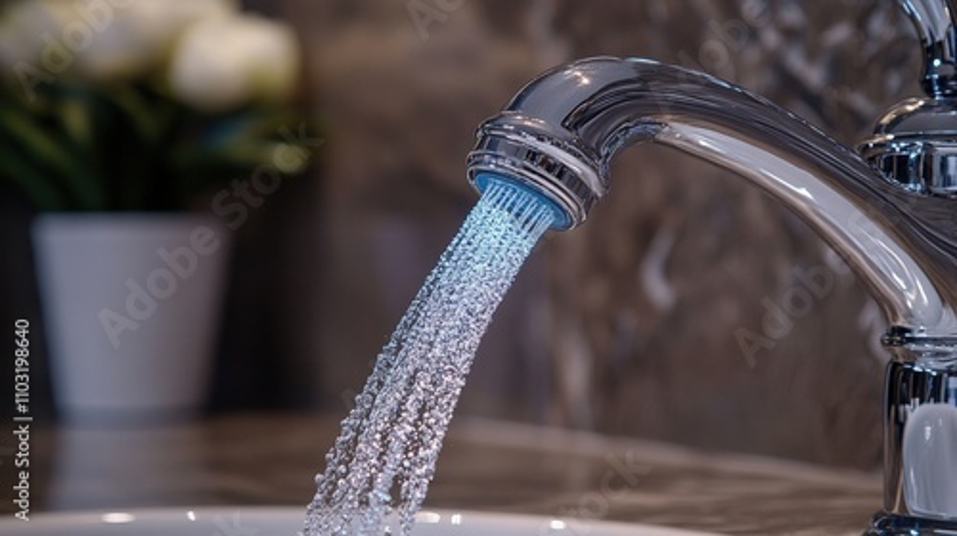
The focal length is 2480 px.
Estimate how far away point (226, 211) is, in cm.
143.3
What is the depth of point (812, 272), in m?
1.093
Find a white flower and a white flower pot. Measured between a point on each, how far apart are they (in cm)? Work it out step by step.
White flower: pixel (234, 62), depth ≈ 136.8 cm
White flower pot: pixel (131, 311), depth ≈ 133.7 cm
Offset across the image ≈ 14.6 cm
Depth offset = 136.8 - 133.7 = 3.1 cm
Distance = sqrt(offset across the image^2 + depth offset^2) = sqrt(14.6^2 + 3.1^2) = 14.9 cm
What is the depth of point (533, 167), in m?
0.828
